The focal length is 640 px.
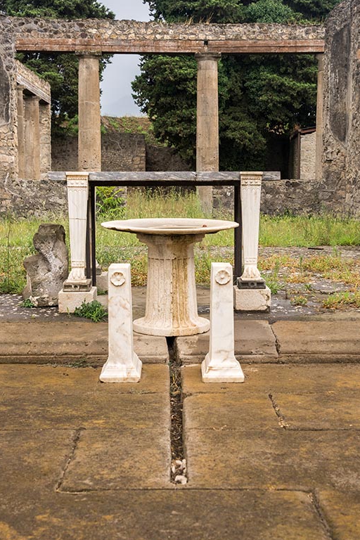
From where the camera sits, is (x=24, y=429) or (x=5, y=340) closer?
(x=24, y=429)

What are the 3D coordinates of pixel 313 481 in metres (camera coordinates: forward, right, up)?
(2.38, 0.49, -0.77)

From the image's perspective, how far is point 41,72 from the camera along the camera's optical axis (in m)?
23.6

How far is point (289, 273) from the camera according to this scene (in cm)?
745

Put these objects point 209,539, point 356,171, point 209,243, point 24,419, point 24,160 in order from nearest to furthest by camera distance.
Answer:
point 209,539
point 24,419
point 209,243
point 356,171
point 24,160

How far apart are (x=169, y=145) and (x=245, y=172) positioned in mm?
17778

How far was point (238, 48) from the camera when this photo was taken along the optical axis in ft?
53.0

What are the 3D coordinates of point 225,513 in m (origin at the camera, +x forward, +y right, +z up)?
(2.16, 0.15, -0.80)

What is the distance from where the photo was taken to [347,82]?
15111 millimetres

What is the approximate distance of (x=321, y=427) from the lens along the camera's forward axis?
9.60ft

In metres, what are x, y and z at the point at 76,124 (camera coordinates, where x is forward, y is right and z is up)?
(25.60, -4.17, 5.86)

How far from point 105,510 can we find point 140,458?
1.42ft

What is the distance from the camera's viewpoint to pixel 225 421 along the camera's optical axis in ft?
9.86

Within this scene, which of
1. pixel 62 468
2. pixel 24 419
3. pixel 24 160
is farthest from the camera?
pixel 24 160

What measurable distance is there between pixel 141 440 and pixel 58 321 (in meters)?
2.35

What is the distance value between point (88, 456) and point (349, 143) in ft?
44.7

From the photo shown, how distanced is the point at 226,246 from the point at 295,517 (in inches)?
316

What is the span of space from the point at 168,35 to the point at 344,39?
4.25 m

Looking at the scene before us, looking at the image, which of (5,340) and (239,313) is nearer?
(5,340)

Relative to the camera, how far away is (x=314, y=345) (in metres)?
4.23

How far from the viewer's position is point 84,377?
148 inches

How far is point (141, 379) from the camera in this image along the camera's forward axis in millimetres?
3681

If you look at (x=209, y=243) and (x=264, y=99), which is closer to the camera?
(x=209, y=243)
